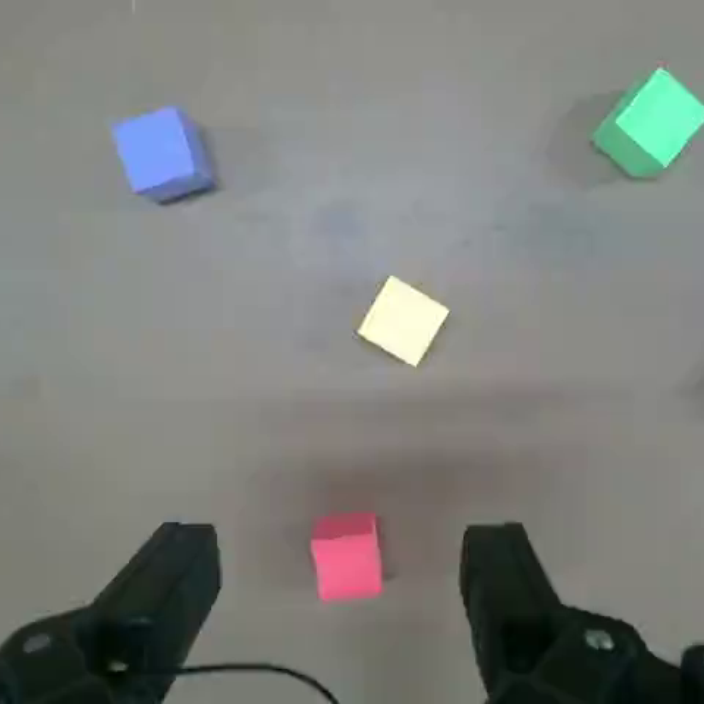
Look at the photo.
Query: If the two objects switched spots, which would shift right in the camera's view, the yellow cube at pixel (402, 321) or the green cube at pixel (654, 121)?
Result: the yellow cube
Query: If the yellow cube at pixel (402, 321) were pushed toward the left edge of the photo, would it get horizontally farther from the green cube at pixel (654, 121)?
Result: yes
